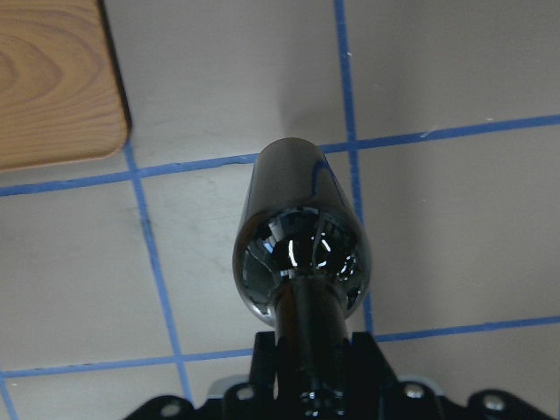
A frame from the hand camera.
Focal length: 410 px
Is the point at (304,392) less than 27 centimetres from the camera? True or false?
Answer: true
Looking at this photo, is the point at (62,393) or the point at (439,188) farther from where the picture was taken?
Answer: the point at (62,393)
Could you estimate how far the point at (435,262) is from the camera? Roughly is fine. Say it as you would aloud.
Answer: forty-seven centimetres
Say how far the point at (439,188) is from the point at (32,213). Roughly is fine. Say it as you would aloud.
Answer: forty-six centimetres
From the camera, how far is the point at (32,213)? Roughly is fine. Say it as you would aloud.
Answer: forty-seven centimetres
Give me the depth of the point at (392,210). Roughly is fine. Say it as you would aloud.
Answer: forty-six centimetres
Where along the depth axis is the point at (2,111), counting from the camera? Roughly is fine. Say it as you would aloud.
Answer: forty-four centimetres
